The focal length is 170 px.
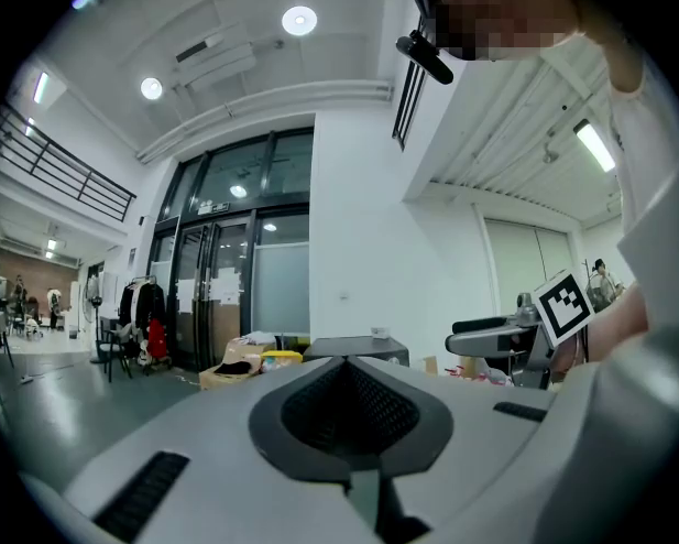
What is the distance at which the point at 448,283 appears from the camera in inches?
67.63

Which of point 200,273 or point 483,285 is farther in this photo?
point 200,273

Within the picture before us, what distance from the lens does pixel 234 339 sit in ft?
5.46

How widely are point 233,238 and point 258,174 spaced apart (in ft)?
4.43

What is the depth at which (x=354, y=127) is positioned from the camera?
7.533ft

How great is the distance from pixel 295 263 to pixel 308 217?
0.76 m

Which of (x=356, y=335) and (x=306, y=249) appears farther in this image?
(x=306, y=249)

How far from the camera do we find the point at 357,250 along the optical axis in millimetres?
1848

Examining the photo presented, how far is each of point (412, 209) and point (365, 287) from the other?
3.803 ft

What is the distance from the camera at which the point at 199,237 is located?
236.6cm

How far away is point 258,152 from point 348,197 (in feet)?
8.33

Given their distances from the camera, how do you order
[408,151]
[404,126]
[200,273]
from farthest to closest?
[200,273] → [404,126] → [408,151]

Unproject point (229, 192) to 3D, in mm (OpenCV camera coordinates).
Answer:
(-2093, -1528, 2648)

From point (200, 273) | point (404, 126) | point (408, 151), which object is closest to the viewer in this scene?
point (408, 151)

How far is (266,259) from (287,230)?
1.752ft

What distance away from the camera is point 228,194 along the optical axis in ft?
8.65

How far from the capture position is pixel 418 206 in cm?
192.5

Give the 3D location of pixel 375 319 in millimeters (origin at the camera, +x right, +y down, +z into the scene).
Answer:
(385, 509, 1693)

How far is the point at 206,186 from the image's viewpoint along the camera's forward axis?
275.7cm

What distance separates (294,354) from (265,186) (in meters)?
2.68

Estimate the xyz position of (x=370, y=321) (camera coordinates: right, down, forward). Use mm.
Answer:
(326, 520, 1694)

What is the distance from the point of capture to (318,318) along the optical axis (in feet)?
5.64

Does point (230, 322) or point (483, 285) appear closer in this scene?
point (483, 285)
